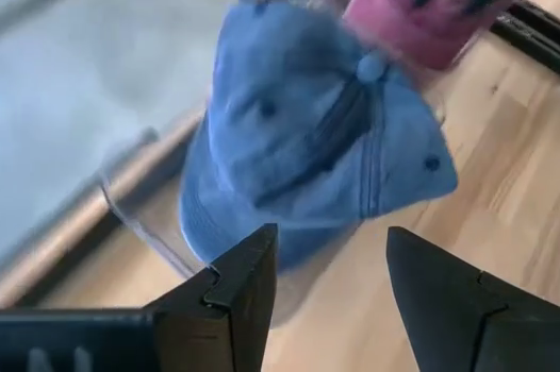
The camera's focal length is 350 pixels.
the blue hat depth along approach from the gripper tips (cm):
11
